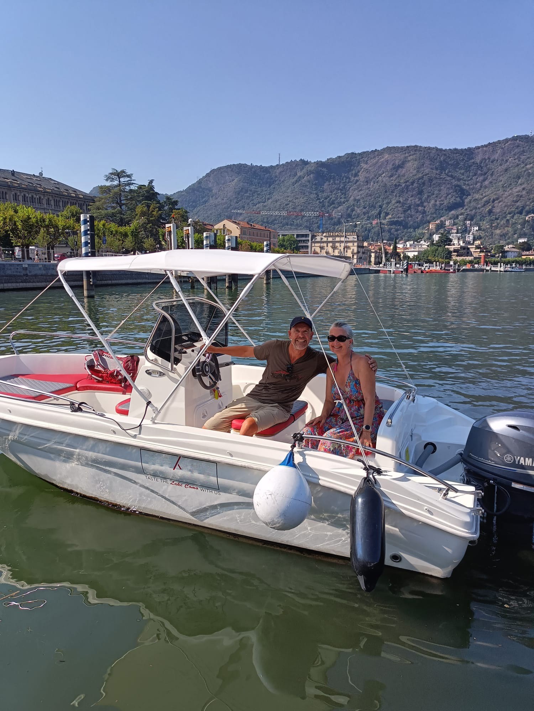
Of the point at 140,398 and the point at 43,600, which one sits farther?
the point at 140,398

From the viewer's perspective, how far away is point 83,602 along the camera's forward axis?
3.73m

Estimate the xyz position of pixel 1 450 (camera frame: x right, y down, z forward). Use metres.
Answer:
(-2.82, 1.01, 5.28)

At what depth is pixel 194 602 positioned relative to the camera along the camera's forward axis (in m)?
3.74

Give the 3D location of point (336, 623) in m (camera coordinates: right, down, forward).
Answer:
(0.49, 1.89, 3.51)

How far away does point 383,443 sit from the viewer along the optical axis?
4.07 meters

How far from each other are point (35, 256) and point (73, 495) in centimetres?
4862

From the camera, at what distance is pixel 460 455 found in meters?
4.25

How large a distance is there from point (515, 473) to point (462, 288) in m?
51.5

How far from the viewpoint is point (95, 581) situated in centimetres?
397

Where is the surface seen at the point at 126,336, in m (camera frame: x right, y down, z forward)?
(-4.48, -0.62, 15.84)

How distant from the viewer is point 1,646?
3234 mm

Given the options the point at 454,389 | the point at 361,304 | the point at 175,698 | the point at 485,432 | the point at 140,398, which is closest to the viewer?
the point at 175,698

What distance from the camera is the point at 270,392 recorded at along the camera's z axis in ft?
15.8

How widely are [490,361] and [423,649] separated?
10590 millimetres

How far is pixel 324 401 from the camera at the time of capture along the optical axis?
16.2ft

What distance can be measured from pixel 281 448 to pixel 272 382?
1.06 m

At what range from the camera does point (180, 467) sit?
418cm

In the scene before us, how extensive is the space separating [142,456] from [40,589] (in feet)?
4.10

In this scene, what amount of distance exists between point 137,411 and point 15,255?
47.9 m

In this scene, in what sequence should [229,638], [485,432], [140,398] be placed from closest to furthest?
[229,638] → [485,432] → [140,398]

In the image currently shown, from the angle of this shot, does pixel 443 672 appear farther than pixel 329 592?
No

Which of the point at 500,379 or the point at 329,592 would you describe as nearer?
the point at 329,592
